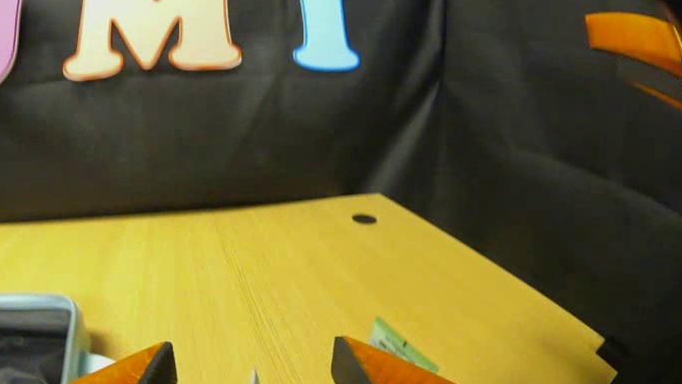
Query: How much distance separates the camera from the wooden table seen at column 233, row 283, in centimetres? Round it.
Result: 41 cm
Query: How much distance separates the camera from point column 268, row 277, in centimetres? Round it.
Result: 44 cm
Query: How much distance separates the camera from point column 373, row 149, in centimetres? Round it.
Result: 82 cm
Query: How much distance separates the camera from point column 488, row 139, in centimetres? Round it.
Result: 80 cm
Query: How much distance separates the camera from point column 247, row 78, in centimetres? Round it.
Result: 59 cm
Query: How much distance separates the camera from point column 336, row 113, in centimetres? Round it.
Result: 72 cm
